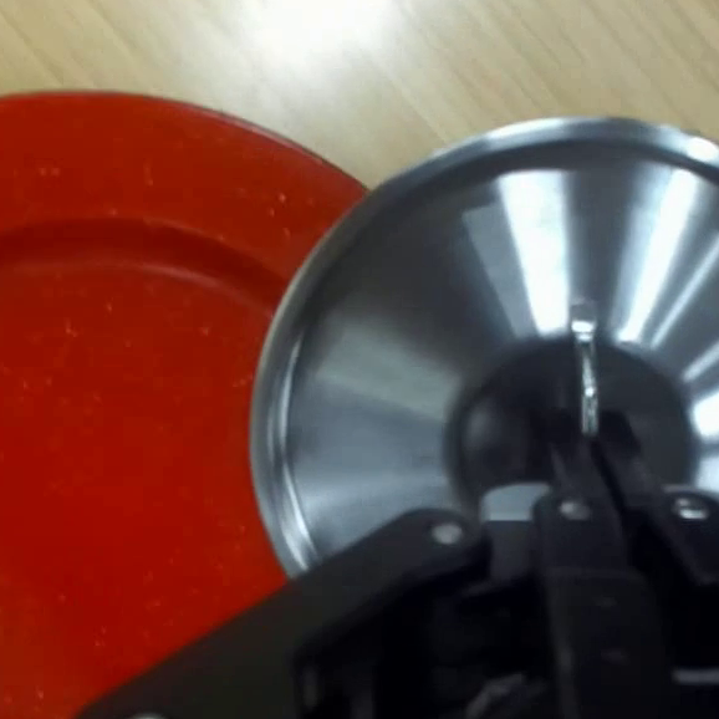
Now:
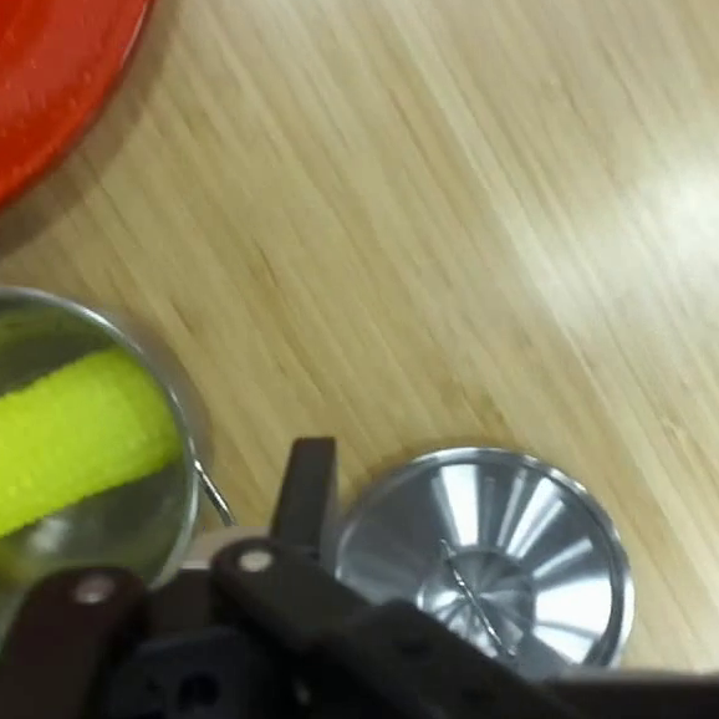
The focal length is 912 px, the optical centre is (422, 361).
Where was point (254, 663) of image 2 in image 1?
on the gripper
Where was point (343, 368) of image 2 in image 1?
out of view
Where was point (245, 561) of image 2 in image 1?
on the gripper
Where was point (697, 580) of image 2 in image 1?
out of view
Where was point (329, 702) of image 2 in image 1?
on the gripper
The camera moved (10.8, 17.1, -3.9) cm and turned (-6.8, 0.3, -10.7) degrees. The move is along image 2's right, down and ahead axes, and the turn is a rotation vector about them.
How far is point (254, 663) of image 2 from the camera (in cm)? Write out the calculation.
In image 1: it moves with the camera, so can't triangulate
Estimated depth ≈ 11.2 cm
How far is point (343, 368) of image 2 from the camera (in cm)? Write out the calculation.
In image 1: out of view, so can't triangulate
Estimated depth ≈ 33.9 cm
